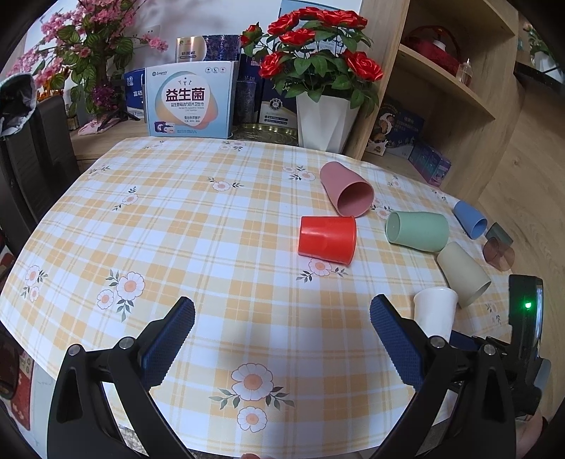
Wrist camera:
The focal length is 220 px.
Estimate the true distance between the point at (224, 320) and the point at (396, 109). [inches] 31.1 inches
Give me the depth of the point at (288, 227). [inches] 12.7 inches
Work out how much farther the point at (440, 183) lies from the camera than the point at (130, 155) does. [inches] 9.2 inches
